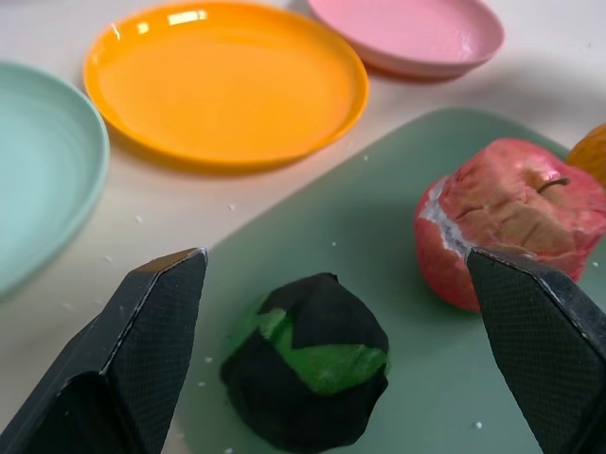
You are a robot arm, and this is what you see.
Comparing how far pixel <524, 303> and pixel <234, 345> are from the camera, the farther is pixel <234, 345>.
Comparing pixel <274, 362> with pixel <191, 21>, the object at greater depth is pixel <191, 21>.
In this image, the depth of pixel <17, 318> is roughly 0.162 meters.
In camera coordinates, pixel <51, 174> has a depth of 0.206 meters.
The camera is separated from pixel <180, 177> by 0.224 meters.
